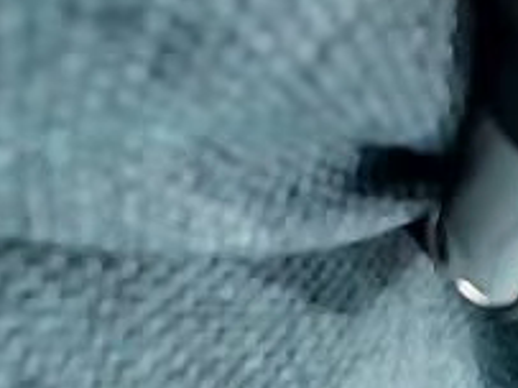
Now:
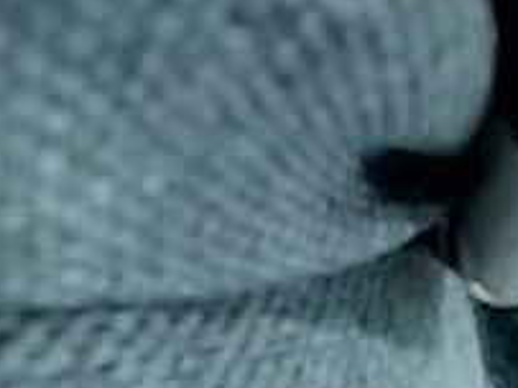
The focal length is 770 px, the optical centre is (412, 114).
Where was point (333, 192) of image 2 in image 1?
moved
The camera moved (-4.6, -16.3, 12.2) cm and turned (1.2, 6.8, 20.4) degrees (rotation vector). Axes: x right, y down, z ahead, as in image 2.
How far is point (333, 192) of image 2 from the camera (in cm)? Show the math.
Match in image 1: it moved, so can't triangulate
Depth by eye ≈ 7.5 cm
